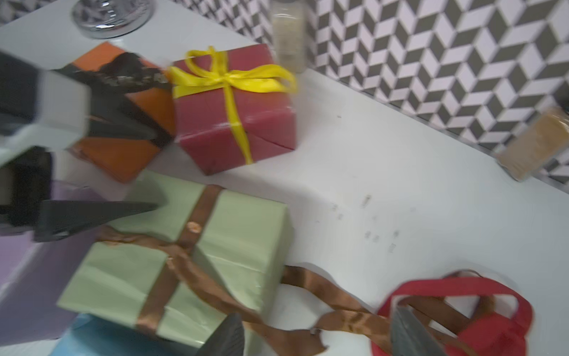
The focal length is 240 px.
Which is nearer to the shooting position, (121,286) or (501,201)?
(121,286)

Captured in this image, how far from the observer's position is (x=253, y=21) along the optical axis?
0.499 meters

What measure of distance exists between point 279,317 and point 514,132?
40.2cm

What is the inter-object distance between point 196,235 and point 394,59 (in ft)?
1.214

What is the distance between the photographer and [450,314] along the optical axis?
9.80 inches

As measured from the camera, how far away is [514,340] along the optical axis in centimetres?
23.5

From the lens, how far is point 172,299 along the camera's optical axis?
0.202 meters

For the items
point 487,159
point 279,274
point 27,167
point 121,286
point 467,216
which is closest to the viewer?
point 27,167

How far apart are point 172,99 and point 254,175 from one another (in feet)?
0.486

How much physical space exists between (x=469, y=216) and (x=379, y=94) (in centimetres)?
23.5

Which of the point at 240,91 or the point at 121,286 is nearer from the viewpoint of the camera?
the point at 121,286

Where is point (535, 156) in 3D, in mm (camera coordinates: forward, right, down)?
(298, 328, -27)

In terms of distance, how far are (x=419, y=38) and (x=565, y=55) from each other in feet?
0.511

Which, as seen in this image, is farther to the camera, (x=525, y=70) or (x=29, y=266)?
(x=525, y=70)

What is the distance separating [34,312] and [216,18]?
22.03 inches

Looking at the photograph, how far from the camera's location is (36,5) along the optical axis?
595mm

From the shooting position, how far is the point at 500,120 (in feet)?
1.103

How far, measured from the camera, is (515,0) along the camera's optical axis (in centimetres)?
25.5

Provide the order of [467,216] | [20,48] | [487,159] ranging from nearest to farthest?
[467,216]
[487,159]
[20,48]

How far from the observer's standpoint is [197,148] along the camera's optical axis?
302 millimetres

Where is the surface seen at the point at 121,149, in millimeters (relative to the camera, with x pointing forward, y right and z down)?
(329, -215, -34)

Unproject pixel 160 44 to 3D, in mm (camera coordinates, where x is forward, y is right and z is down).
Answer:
(518, -255, -258)

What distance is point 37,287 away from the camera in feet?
0.746
